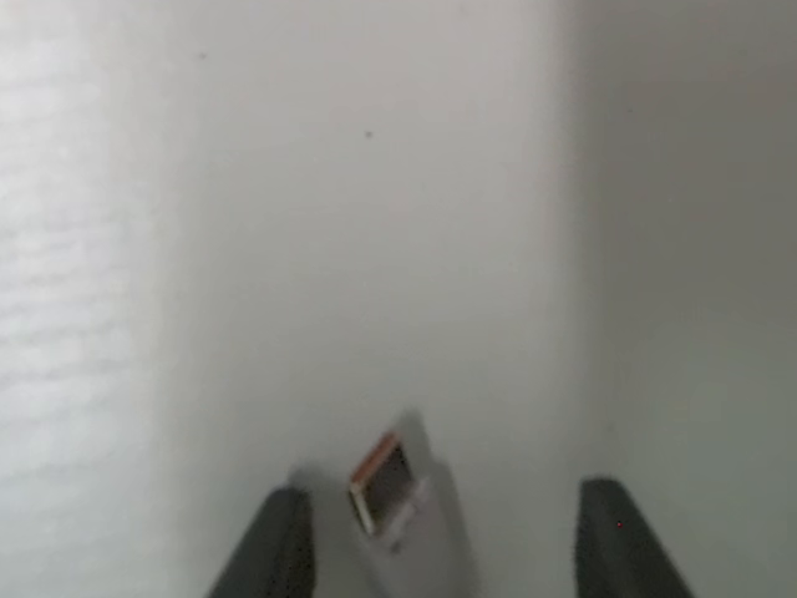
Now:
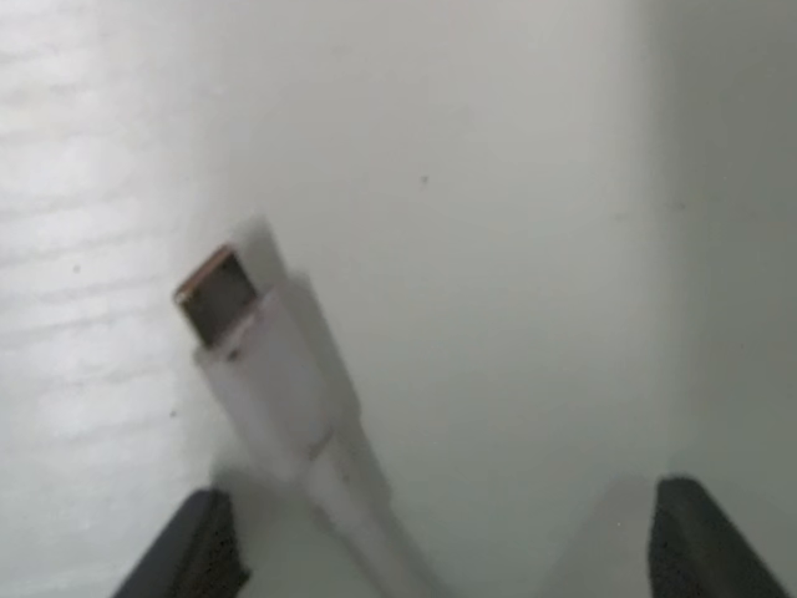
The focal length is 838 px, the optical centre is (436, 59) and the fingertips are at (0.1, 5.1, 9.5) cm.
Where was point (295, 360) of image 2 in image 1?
[439, 548]
